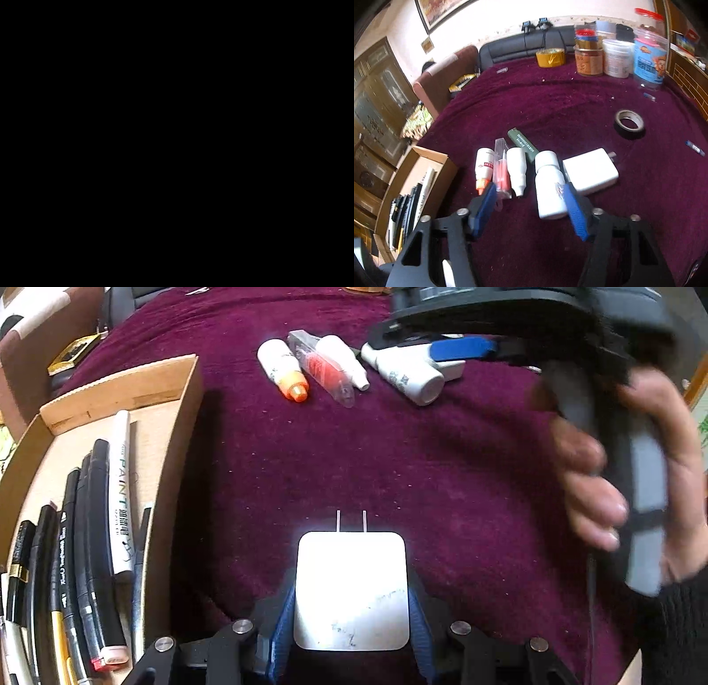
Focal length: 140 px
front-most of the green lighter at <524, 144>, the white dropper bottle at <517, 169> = The white dropper bottle.
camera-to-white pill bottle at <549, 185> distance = 14.0 centimetres.
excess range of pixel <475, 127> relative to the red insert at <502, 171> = 11.6 centimetres.
